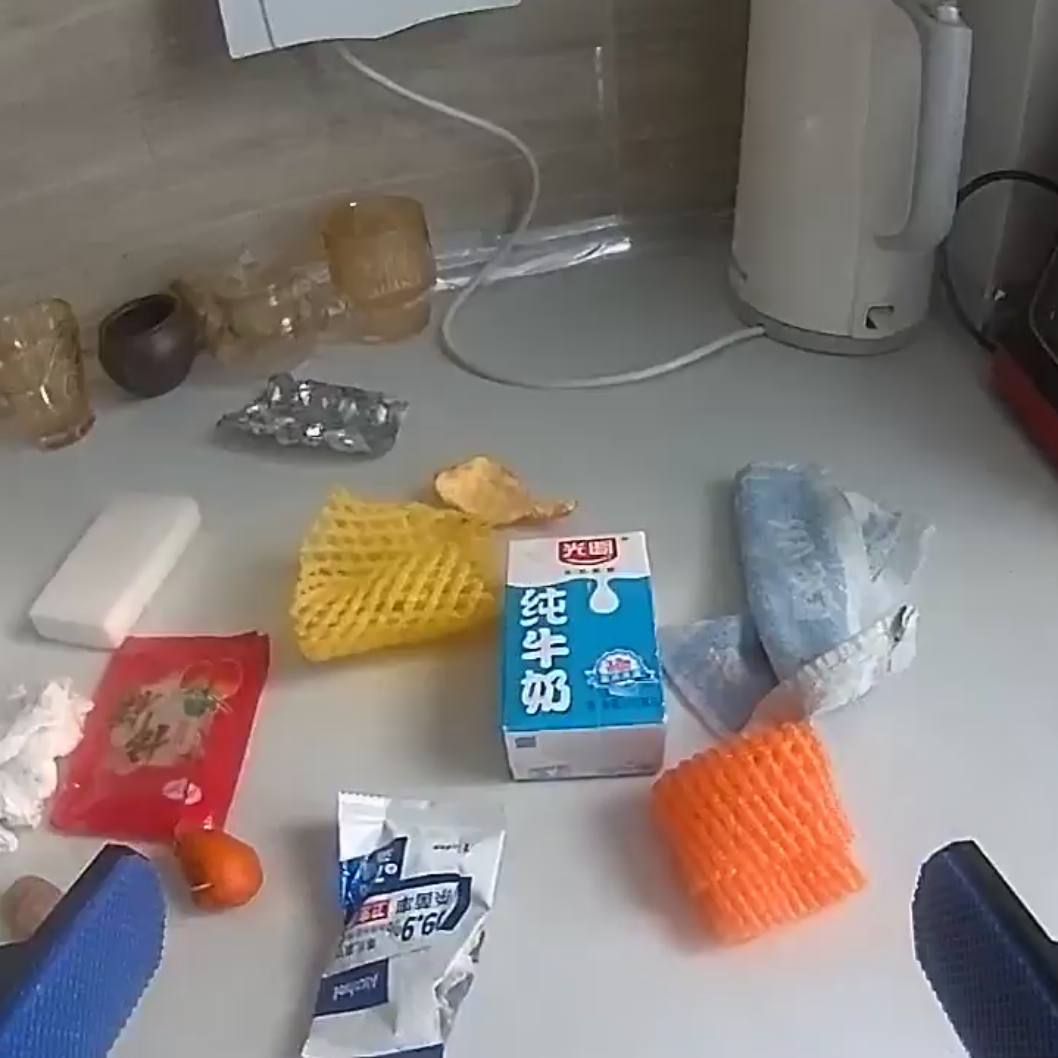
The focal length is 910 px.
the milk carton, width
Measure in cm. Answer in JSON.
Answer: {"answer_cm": 6.3}
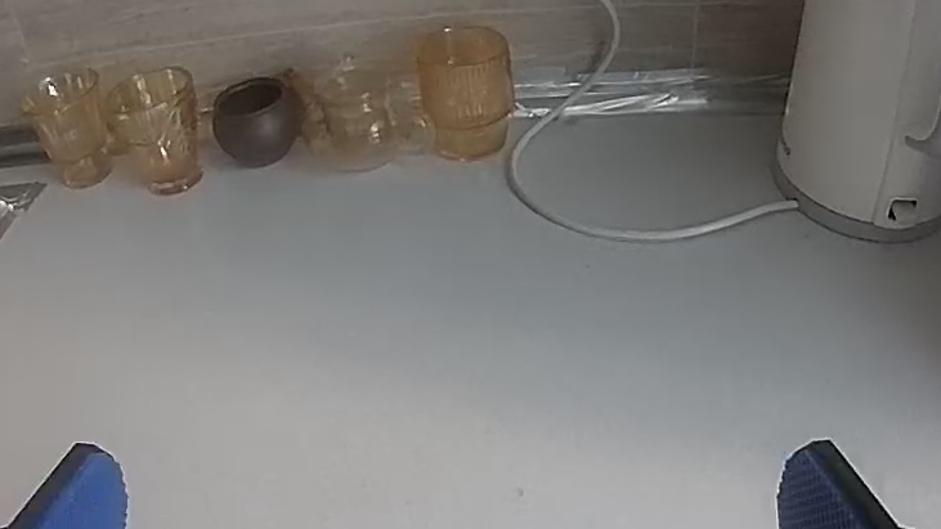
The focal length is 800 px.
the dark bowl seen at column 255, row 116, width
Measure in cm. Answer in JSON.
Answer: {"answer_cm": 7.3}
